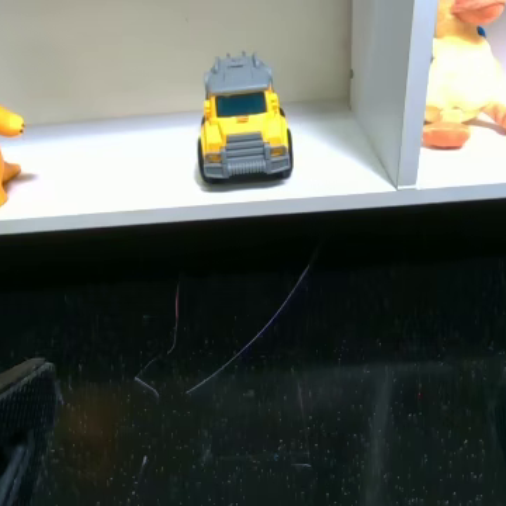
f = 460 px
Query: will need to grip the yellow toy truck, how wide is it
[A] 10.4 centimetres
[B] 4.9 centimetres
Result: [B]
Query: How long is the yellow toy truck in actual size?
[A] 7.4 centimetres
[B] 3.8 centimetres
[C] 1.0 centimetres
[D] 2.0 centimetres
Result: [A]
